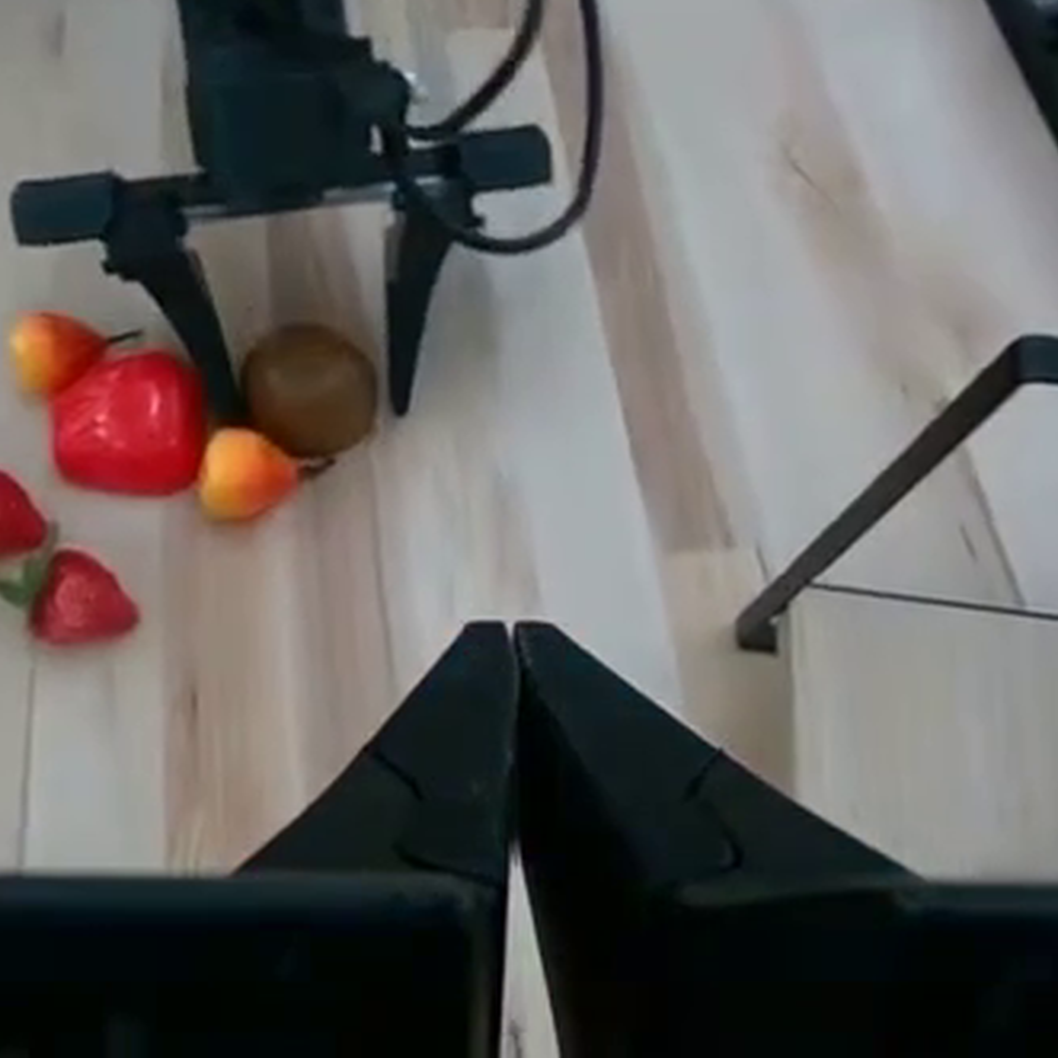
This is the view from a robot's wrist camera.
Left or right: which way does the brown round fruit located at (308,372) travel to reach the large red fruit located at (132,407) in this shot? Left.
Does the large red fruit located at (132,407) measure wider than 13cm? Nope.
